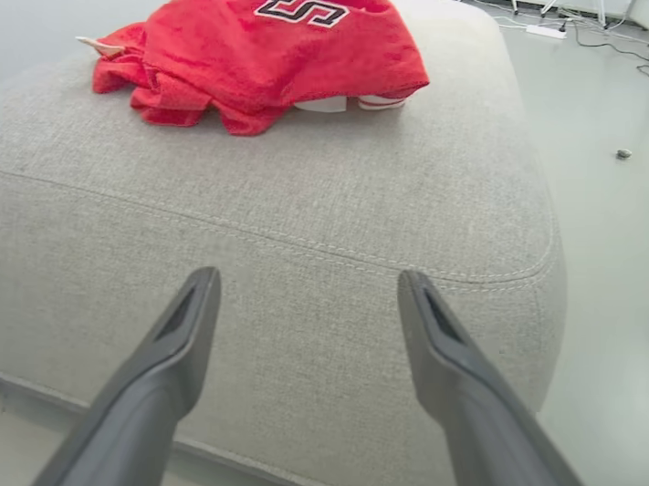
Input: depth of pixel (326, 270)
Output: 27.3 centimeters
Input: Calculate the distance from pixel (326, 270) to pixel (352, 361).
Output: 6.0 centimeters
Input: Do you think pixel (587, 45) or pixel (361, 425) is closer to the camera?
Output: pixel (361, 425)
